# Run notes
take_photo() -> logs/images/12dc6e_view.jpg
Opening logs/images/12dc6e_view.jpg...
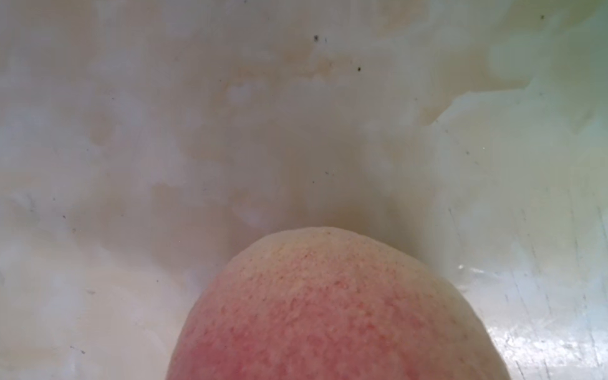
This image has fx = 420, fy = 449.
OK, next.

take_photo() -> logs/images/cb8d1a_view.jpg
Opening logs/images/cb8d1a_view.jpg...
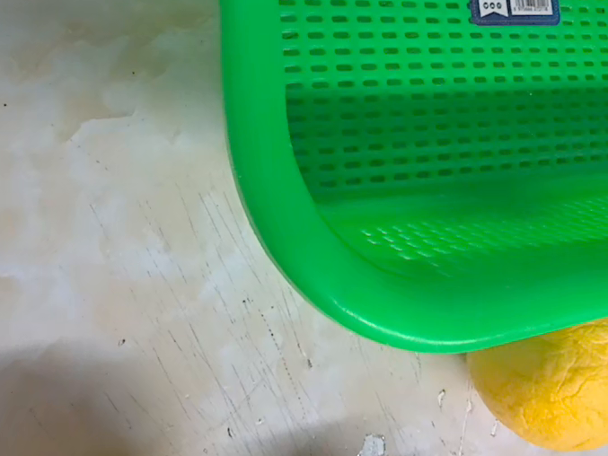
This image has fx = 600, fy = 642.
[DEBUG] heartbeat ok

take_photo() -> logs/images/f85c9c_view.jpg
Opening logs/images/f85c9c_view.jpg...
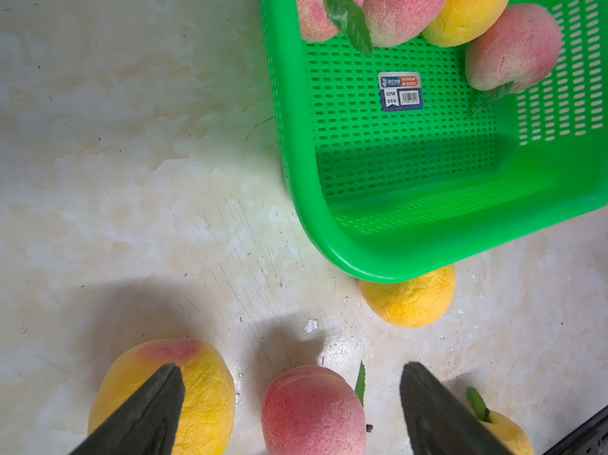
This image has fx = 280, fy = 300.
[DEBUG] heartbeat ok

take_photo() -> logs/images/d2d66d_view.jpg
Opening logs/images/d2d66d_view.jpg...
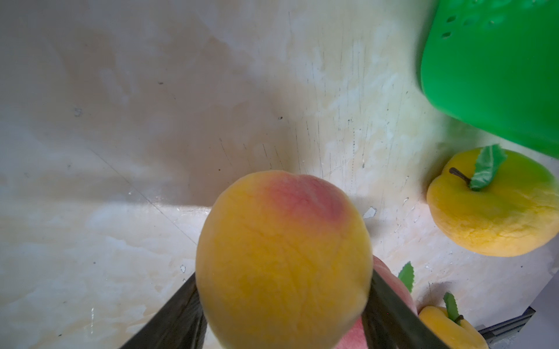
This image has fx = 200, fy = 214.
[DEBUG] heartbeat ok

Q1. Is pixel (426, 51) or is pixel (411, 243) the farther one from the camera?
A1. Pixel (411, 243)

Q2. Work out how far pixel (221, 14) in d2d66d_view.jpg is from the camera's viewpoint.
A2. Approximately 86 mm

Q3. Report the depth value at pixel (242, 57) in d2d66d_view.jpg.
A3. Approximately 95 mm

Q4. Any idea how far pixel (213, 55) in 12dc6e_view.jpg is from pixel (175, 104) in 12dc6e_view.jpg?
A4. Approximately 16 mm

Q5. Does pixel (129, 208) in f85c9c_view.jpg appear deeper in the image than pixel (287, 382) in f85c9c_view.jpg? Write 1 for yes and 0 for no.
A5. 0

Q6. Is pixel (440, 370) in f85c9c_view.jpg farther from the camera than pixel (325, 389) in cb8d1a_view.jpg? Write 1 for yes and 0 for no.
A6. 1

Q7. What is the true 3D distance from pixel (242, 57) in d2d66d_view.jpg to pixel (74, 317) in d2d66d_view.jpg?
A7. Approximately 173 mm

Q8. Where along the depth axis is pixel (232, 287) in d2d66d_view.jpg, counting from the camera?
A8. Approximately 64 mm

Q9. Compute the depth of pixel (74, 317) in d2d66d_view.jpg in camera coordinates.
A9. Approximately 118 mm

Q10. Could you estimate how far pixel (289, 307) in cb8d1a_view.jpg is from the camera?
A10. Approximately 250 mm

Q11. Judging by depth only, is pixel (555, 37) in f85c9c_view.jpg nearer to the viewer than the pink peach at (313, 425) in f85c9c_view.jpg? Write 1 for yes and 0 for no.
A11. 0

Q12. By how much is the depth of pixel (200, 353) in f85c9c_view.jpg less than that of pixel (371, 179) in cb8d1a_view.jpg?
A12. 93 mm

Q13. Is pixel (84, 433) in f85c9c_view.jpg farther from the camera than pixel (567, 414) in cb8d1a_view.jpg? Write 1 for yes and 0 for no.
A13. 0

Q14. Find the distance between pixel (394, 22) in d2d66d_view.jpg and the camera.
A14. Approximately 113 mm

